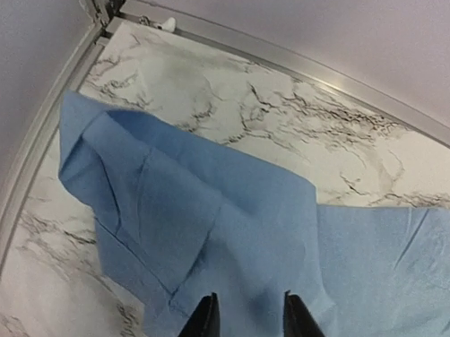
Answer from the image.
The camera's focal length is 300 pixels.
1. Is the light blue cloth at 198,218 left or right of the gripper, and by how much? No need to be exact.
It's 3 centimeters to the left.
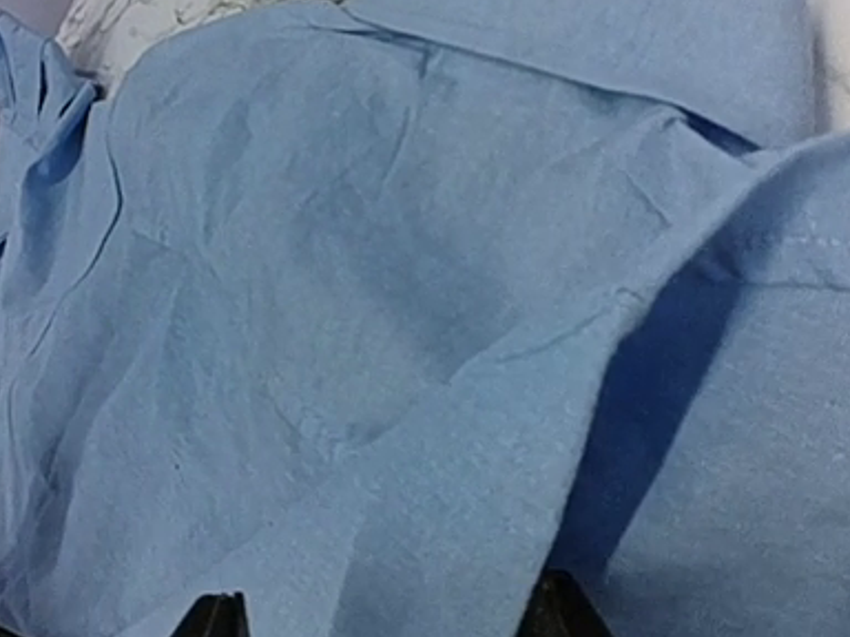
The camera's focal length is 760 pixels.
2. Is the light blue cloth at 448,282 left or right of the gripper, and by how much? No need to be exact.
It's 2 centimeters to the right.
